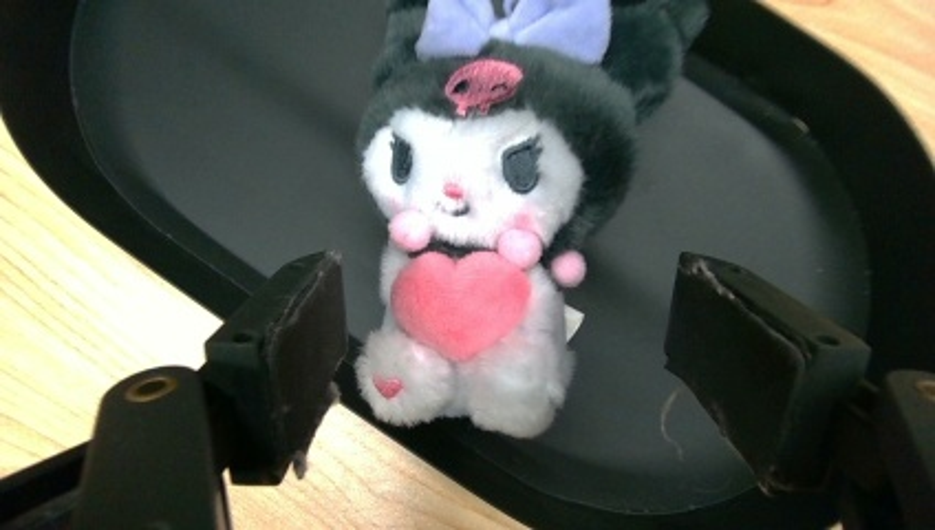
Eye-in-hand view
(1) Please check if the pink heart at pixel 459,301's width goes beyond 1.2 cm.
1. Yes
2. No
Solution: 1
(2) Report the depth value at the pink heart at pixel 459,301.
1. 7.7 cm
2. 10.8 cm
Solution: 2
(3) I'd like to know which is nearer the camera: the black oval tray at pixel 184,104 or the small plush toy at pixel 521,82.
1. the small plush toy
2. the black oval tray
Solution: 1
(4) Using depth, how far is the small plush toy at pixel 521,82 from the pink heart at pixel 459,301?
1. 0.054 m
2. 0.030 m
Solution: 1
